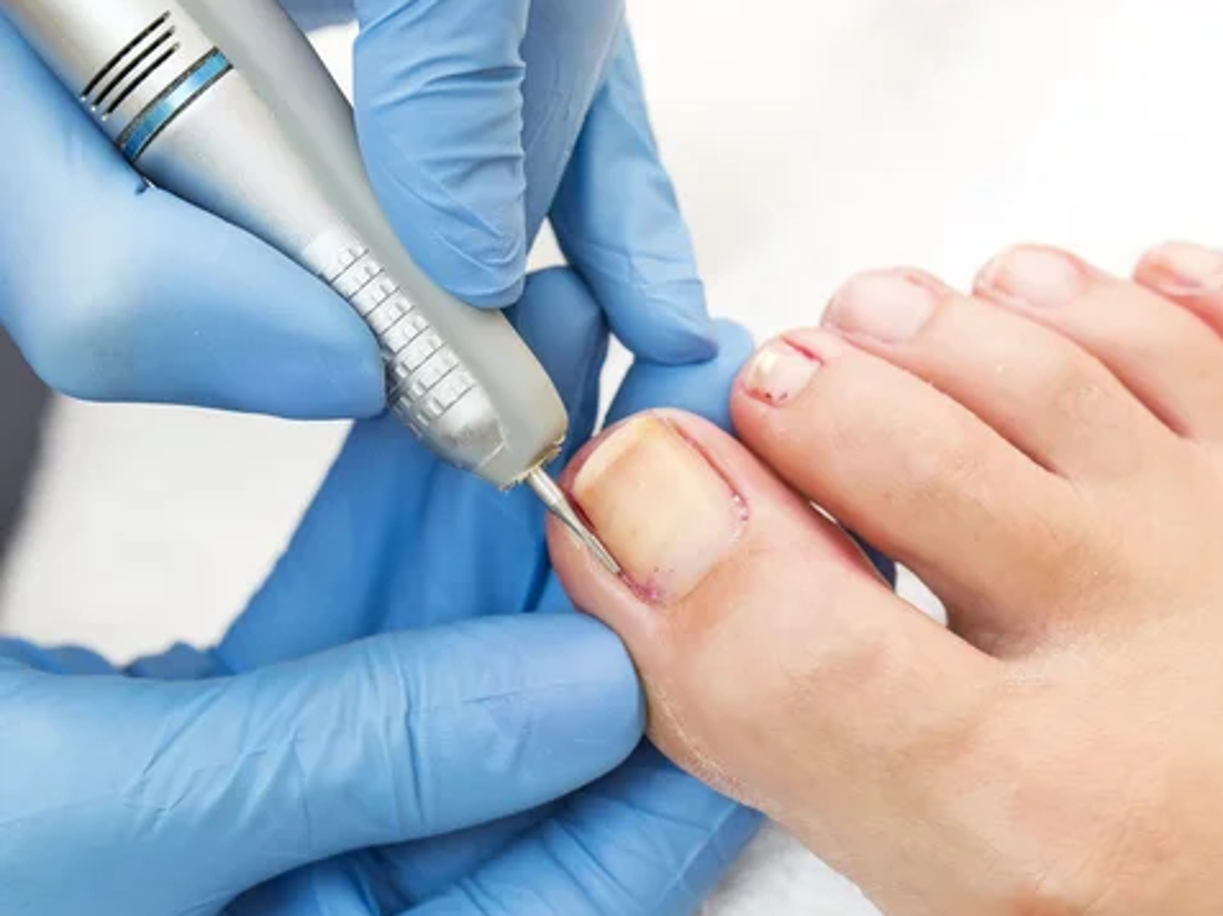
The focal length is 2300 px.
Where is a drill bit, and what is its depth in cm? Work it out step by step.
Position in the image: (570, 517)
Endpoints: (532, 473), (619, 576)
Apparent size = sqrt((619 - 532)^2 + (576 - 473)^2) = 135 px
Actual size: about 1.3 cm
Distance from the camera = focal length * actual size / apparent size = 2300 * 1.3 / 135 = 22.1 cm
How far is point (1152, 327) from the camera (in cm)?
24.4
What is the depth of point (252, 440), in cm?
31.0
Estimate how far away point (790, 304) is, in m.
0.30
